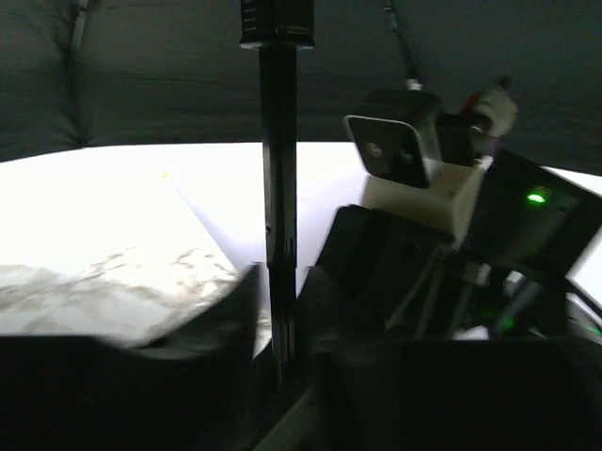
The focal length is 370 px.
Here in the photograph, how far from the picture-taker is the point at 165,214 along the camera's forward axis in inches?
29.89

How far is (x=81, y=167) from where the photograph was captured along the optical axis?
70.5 centimetres

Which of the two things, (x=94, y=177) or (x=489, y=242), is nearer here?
(x=489, y=242)

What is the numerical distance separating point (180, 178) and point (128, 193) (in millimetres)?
154

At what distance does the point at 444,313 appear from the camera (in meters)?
0.166

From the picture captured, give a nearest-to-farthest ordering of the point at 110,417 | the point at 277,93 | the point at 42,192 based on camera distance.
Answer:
the point at 110,417 → the point at 277,93 → the point at 42,192

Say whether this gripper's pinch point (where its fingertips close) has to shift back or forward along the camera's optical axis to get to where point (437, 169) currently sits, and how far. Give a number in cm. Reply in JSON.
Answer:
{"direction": "forward", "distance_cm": 2.5}

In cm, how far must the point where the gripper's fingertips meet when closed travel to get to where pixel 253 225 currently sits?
63.3

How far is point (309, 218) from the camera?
704mm

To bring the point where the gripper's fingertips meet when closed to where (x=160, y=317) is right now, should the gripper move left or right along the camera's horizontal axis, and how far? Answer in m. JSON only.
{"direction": "left", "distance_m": 0.216}

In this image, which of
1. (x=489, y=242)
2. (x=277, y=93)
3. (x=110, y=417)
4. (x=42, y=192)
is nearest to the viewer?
(x=110, y=417)

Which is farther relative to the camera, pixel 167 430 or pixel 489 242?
pixel 489 242

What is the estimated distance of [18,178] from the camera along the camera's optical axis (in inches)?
23.40

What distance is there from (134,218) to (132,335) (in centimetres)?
25.9

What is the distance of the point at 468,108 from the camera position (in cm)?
16.4

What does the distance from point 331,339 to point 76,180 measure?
0.739m

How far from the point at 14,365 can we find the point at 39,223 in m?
0.648

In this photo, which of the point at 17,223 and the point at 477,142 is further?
the point at 17,223

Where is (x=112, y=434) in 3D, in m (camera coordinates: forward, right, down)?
(0.029, -0.015, 0.016)

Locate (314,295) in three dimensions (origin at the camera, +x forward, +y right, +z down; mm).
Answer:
(107, 3, 19)

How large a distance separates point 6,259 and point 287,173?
54.7 cm

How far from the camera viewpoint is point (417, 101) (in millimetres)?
160

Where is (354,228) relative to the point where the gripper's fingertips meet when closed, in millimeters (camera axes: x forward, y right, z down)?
(31, 31, -19)

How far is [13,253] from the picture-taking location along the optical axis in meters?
0.498

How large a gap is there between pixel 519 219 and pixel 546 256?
25mm

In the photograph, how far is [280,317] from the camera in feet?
0.395

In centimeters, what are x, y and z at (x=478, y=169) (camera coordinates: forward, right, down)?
(16.9, 8.0, -2.8)
